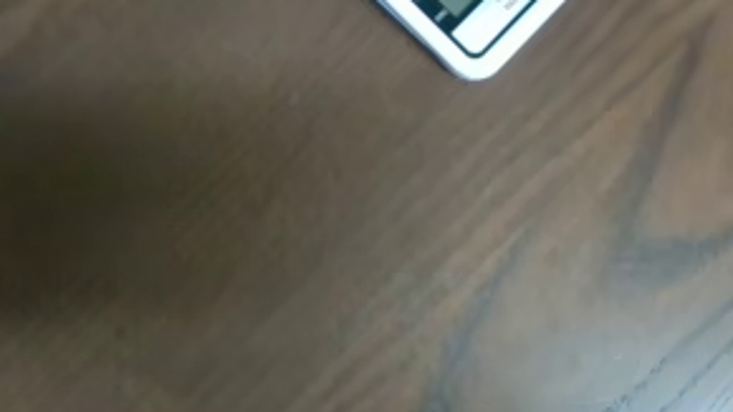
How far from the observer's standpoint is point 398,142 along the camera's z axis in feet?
1.032

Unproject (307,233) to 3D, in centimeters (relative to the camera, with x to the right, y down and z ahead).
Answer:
(-2.0, 1.1, 31.1)

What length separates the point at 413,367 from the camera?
0.988 feet

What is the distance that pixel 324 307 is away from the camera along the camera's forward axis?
30.6 centimetres

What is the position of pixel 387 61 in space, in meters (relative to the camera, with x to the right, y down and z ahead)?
(0.010, -0.055, 0.320)

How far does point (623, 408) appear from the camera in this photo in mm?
295

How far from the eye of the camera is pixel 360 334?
304 millimetres

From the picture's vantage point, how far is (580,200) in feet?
1.010

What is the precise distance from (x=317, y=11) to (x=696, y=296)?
182 millimetres

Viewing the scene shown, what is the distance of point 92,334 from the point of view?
308mm

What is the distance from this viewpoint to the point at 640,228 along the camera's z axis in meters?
0.305

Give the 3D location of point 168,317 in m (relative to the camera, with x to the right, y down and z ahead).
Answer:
(-0.069, 0.040, 0.308)

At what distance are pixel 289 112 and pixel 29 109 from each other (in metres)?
0.093

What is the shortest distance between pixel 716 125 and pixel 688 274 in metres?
0.061

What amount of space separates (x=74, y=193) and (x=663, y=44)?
9.05 inches

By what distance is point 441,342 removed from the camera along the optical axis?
30.2 cm

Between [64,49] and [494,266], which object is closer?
[494,266]

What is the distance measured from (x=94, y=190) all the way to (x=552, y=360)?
7.02 inches

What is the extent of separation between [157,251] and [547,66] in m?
0.161
